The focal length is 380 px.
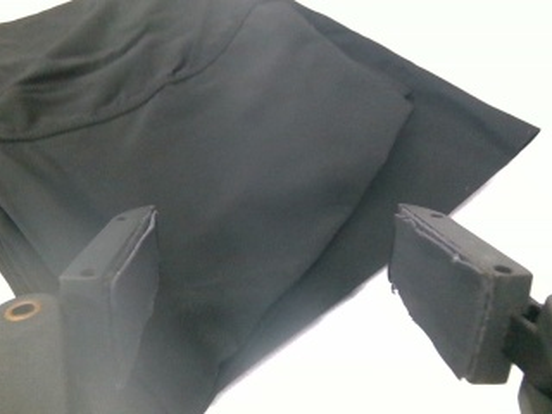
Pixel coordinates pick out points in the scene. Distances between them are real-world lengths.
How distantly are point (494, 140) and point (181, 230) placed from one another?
130 mm

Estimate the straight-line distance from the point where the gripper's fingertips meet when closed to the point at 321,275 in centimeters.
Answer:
2.7

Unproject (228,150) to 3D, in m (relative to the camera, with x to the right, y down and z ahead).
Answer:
(-0.021, -0.025, 0.164)

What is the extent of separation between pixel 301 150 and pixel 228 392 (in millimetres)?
100

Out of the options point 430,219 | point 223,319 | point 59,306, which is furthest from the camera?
point 223,319

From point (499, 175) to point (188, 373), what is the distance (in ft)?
0.438

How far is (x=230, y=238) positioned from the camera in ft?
0.457

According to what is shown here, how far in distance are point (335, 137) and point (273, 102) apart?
0.035m

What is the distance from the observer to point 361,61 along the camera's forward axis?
18.8 cm

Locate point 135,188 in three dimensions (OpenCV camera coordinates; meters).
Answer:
(-0.061, -0.008, 0.157)

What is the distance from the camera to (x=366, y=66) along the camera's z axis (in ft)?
0.613

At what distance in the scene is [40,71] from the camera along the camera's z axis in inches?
7.54

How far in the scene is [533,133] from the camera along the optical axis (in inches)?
6.55

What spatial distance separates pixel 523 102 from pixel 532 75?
0.021 m

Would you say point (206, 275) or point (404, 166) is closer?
point (206, 275)

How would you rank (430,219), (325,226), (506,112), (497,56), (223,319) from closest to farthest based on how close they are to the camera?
(430,219) < (223,319) < (325,226) < (506,112) < (497,56)

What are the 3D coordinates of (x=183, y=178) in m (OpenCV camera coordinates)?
(-0.040, -0.012, 0.159)

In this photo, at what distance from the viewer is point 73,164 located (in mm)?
162

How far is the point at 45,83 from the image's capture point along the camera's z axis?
191 mm

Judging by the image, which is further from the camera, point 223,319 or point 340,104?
point 340,104

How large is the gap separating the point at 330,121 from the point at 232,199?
59 millimetres

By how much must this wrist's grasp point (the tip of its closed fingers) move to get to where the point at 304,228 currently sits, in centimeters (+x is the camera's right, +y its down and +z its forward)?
(1.2, 0.2, 2.8)

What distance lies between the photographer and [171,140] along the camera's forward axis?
0.168m

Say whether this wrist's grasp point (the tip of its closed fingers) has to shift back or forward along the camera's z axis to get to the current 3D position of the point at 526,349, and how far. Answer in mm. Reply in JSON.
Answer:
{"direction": "back", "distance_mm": 48}

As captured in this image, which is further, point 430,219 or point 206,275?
point 206,275

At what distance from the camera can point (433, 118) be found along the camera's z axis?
171mm

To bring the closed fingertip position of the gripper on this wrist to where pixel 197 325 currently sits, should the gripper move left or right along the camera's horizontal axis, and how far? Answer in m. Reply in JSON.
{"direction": "left", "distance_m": 0.023}
